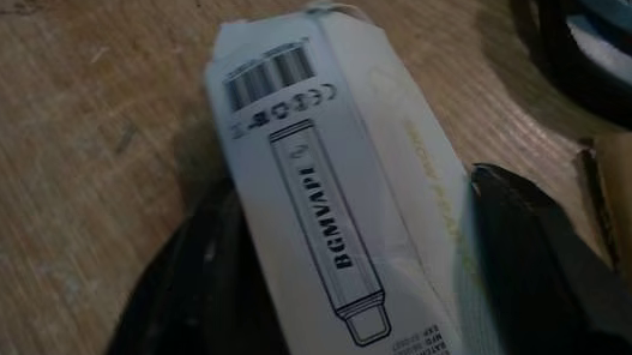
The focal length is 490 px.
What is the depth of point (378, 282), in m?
0.086
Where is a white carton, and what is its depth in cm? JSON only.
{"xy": [349, 174], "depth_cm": 9.2}
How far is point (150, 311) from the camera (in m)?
0.069
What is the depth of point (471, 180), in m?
0.104
